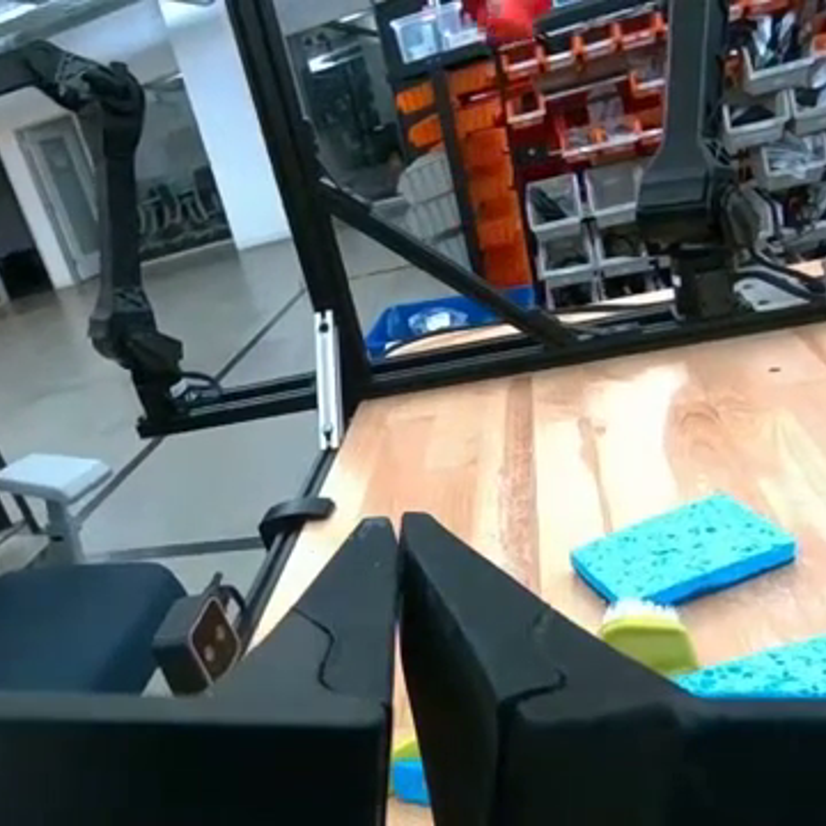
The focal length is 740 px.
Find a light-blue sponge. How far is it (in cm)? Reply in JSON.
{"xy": [691, 551], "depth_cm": 41.8}
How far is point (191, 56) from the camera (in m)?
5.03
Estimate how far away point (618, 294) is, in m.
2.19
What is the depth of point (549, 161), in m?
2.28
